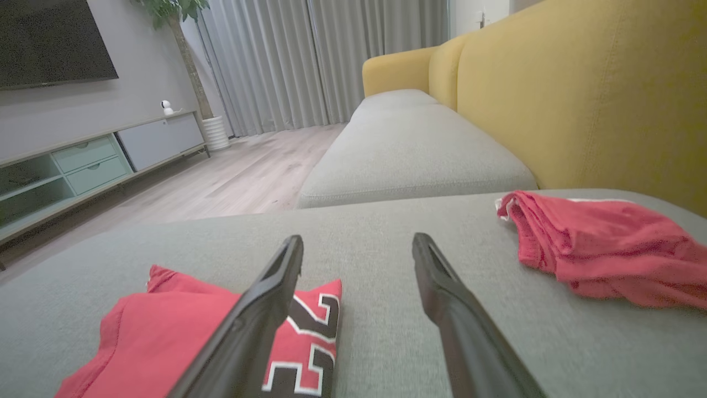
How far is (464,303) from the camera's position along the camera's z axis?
2.93 inches

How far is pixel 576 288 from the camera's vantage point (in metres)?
0.214

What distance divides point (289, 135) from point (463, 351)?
11.997ft

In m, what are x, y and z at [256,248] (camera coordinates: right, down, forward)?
(-0.129, 0.037, 0.360)

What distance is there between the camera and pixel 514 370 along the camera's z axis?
0.056m

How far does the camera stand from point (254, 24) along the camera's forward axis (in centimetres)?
322.6

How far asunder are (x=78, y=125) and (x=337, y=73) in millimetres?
2616

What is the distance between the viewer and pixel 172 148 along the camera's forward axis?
8.036ft

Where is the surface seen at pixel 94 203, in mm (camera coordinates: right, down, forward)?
(-2086, -142, 2118)

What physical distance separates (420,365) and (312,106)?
12.622 feet

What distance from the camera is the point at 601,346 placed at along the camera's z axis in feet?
0.600

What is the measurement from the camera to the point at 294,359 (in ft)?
0.570

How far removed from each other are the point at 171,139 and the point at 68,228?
109.7 centimetres

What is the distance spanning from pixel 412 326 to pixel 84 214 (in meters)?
2.619

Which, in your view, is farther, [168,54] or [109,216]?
[168,54]

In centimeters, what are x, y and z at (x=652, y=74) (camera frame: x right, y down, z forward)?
(45.5, -22.3, 38.7)

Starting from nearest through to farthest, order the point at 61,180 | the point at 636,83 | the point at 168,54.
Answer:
the point at 636,83 < the point at 61,180 < the point at 168,54

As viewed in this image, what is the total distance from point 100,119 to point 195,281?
268.7 centimetres

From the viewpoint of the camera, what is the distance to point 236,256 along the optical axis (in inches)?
13.73

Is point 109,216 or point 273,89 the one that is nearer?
point 109,216

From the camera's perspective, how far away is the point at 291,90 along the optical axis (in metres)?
3.563

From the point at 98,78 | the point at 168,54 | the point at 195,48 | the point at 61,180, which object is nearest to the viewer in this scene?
the point at 61,180

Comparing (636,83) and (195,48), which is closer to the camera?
(636,83)
